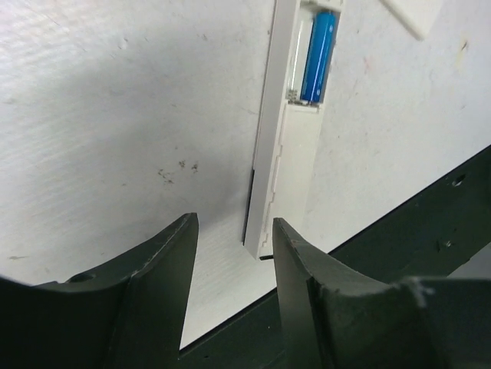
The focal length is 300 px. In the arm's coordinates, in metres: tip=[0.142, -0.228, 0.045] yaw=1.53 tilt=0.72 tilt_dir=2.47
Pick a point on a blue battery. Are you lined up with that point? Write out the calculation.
Blue battery: at (324, 22)
Going straight down, the gripper lands at: (210, 201)
Gap right in the image ≈ 0.053 m
Gap up in the image ≈ 0.094 m
Image right, in the arm's axes = (cos(yaw), sin(yaw)) = (cos(1.53), sin(1.53)) = (0.041, 0.999)
Image up, in the arm's axes = (-sin(yaw), cos(yaw)) = (-0.999, 0.041)
Move = gap right × image right + gap up × image up = 0.053 × (0.041, 0.999) + 0.094 × (-0.999, 0.041) = (-0.092, 0.057) m
Goal = tip + move = (0.142, -0.228) + (-0.092, 0.057) = (0.050, -0.171) m
Distance to move = √((-0.092)² + 0.057²) = 0.108 m
Lined up (within 0.02 m)? 0.108 ≥ 0.02, so no
